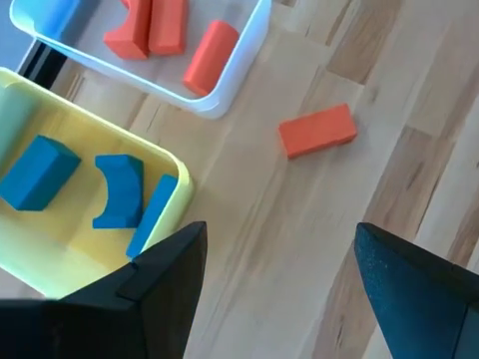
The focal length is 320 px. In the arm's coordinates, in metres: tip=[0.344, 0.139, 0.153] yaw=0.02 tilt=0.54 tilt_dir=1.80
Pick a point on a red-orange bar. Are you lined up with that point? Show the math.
Red-orange bar: at (212, 55)
Going straight down, the gripper lands at: (294, 239)
Gap right in the picture: about -0.064 m
Gap up in the picture: about 0.148 m
Picture right, in the arm's axes = (cos(yaw), sin(yaw)) = (cos(0.02), sin(0.02)) = (1.000, 0.020)
Picture up, in the arm's axes = (-sin(yaw), cos(yaw)) = (-0.020, 1.000)
Move = gap right * picture right + gap up * picture up = -0.064 * (1.000, 0.020) + 0.148 * (-0.020, 1.000) = (-0.067, 0.147) m
Target = tip + move = (0.344, 0.139) + (-0.067, 0.147) = (0.277, 0.286) m
Length of the move = sqrt((-0.067)^2 + 0.147^2) = 0.162 m
Lined up (within 0.02 m)? 0.162 >= 0.02, so no
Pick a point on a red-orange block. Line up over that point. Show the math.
Red-orange block: at (320, 130)
Going straight down, the gripper lands at: (294, 239)
Gap right in the picture: about 0.023 m
Gap up in the picture: about 0.089 m
Picture right, in the arm's axes = (cos(yaw), sin(yaw)) = (cos(0.02), sin(0.02)) = (1.000, 0.020)
Picture up, in the arm's axes = (-sin(yaw), cos(yaw)) = (-0.020, 1.000)
Move = gap right * picture right + gap up * picture up = 0.023 * (1.000, 0.020) + 0.089 * (-0.020, 1.000) = (0.021, 0.089) m
Target = tip + move = (0.344, 0.139) + (0.021, 0.089) = (0.365, 0.228) m
Length of the move = sqrt(0.021^2 + 0.089^2) = 0.091 m
Lined up before the move (within 0.02 m)? 0.091 >= 0.02, so no
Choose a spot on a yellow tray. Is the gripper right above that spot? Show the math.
Yellow tray: at (46, 245)
Going straight down, the gripper lands at: (294, 239)
Gap right in the picture: about -0.222 m
Gap up in the picture: about -0.007 m
Picture right, in the arm's axes = (cos(yaw), sin(yaw)) = (cos(0.02), sin(0.02)) = (1.000, 0.020)
Picture up, in the arm's axes = (-sin(yaw), cos(yaw)) = (-0.020, 1.000)
Move = gap right * picture right + gap up * picture up = -0.222 * (1.000, 0.020) + (-0.007) * (-0.020, 1.000) = (-0.222, -0.011) m
Target = tip + move = (0.344, 0.139) + (-0.222, -0.011) = (0.122, 0.128) m
Length of the move = sqrt((-0.222)^2 + (-0.011)^2) = 0.222 m
Lined up (within 0.02 m)? 0.222 >= 0.02, so no
